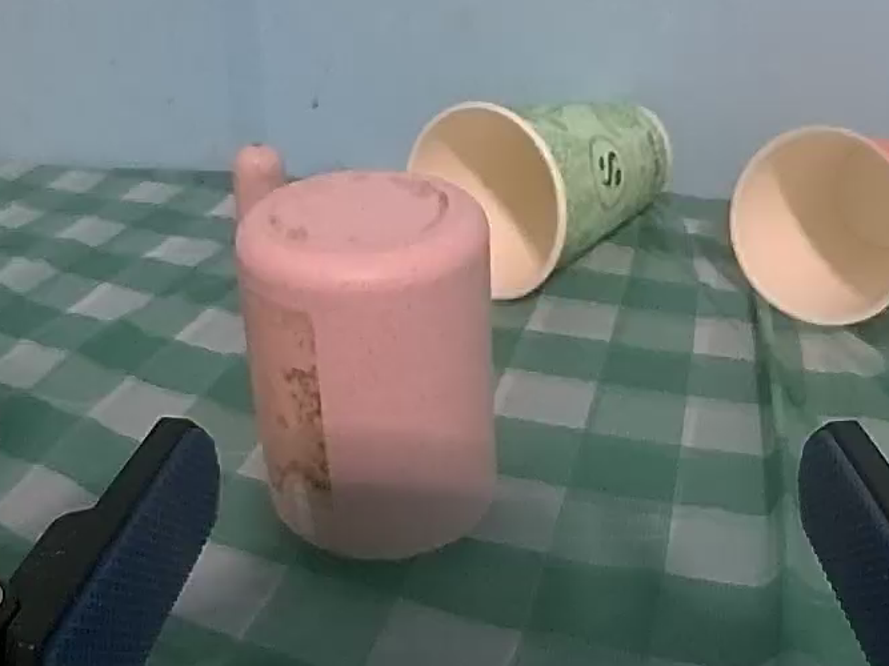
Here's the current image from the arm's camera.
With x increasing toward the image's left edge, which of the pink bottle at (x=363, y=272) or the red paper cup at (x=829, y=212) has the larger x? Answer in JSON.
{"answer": "the pink bottle"}
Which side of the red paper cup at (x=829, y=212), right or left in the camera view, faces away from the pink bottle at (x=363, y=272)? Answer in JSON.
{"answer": "right"}
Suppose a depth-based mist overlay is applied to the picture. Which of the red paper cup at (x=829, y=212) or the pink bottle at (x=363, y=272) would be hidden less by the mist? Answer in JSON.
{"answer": "the pink bottle"}
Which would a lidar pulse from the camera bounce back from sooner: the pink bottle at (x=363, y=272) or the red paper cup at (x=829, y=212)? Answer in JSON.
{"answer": "the pink bottle"}
